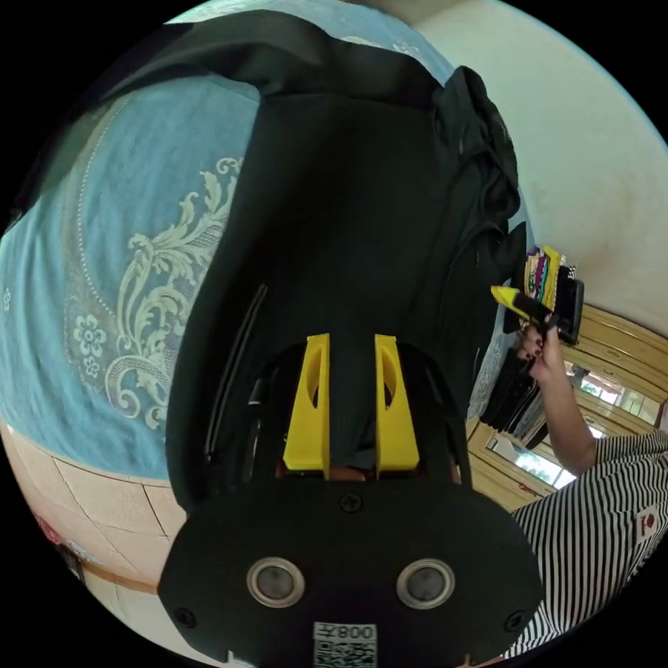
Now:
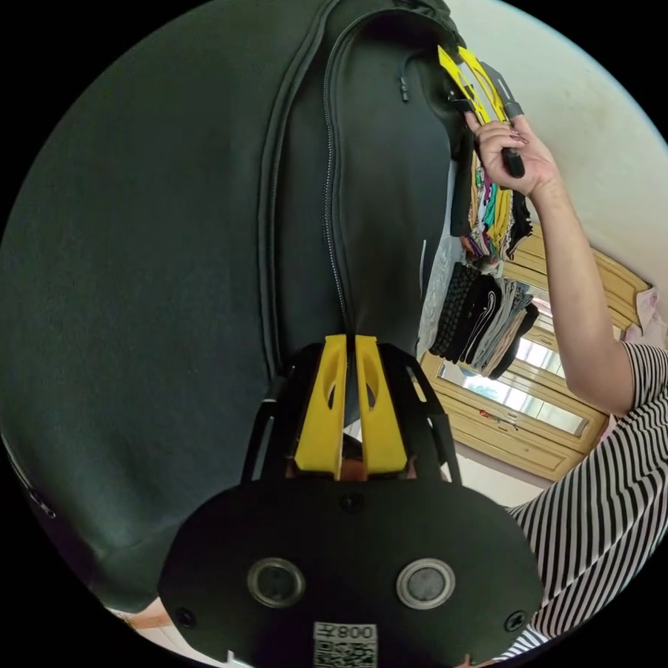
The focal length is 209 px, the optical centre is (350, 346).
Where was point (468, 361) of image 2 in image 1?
[511, 431]
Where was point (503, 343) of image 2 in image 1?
[540, 419]
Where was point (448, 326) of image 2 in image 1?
[497, 400]
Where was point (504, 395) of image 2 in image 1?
[544, 470]
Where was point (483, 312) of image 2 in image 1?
[527, 391]
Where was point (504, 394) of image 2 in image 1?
[545, 470]
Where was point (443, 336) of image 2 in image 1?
[492, 407]
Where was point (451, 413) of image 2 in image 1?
[492, 483]
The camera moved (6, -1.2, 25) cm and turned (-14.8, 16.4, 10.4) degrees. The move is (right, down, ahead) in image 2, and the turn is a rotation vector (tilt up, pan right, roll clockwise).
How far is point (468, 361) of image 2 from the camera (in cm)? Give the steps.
Same point in image 1: (511, 431)
Lens distortion: too large to triangulate
Depth: about 84.0 cm
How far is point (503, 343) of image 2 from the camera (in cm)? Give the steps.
Same point in image 1: (540, 419)
Lens distortion: too large to triangulate
Depth: about 71.9 cm
